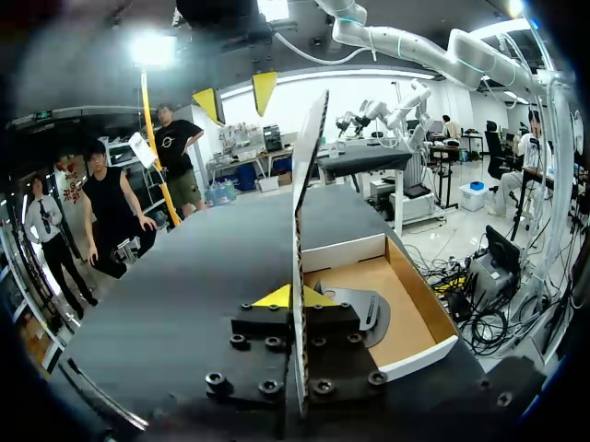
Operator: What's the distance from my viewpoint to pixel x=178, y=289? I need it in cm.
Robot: About 29.7 cm.
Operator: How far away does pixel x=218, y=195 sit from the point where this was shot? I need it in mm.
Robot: 3695 mm, roughly.
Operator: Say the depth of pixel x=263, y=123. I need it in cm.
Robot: The depth is 446.2 cm.
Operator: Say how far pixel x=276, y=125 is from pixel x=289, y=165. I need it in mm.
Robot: Straight line: 1017 mm.
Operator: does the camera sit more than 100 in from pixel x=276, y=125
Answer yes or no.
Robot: yes
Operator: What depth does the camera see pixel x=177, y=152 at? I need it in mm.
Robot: Looks like 1985 mm.
